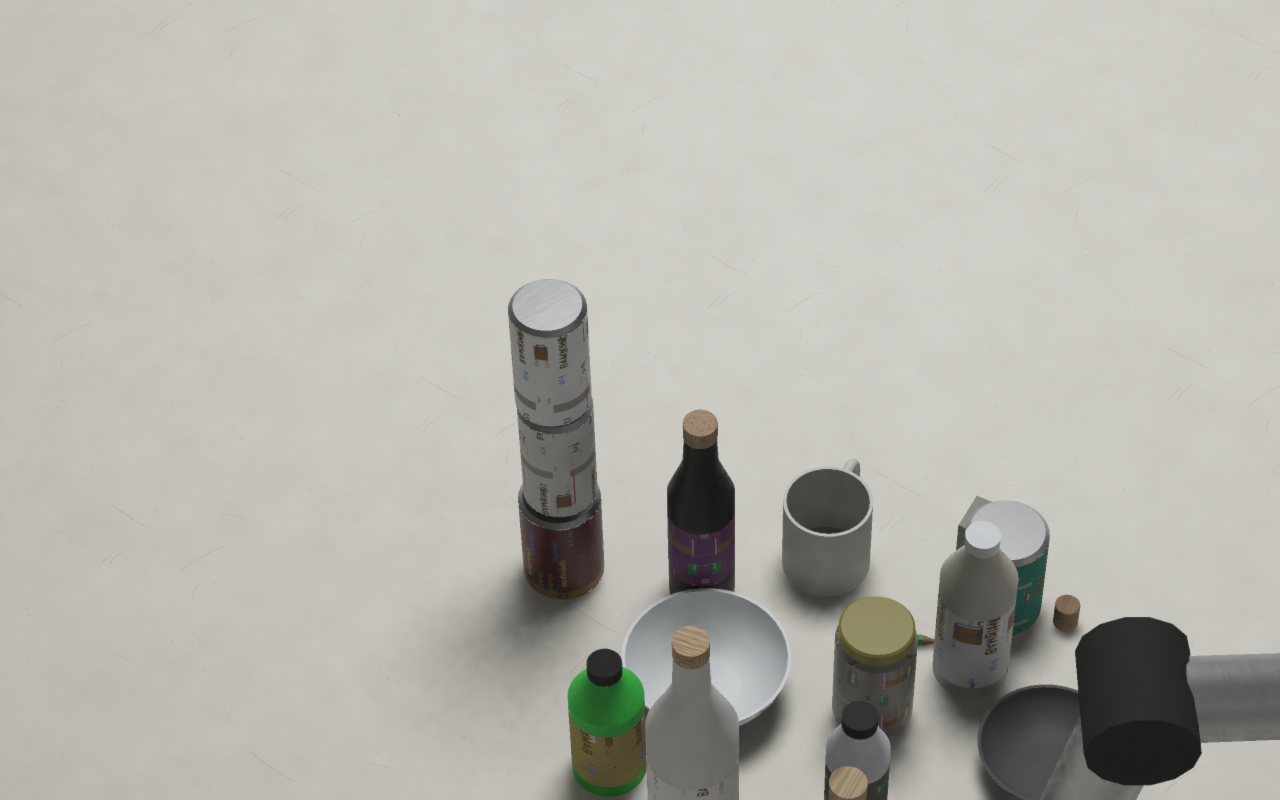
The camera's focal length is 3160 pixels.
Prompt: Less than 6.3 m between the lens and the bowl at <735, 647>? Return a boolean.
Response: True

Prompt: Give me the depth of the spot at <188, 347>.
Response: Roughly 3.08 m.

Prompt: Measure the can at <559, 465> to the spot at <188, 347>, straight line.
Response: Roughly 0.52 m.

Prompt: The spot at <272, 356> or the spot at <732, 718>, which one's closer?
Response: The spot at <732, 718>.

Prompt: How far would I have to move to get from the bowl at <735, 647> to the bottle at <607, 726> in a straight line?
Response: Roughly 0.21 m.

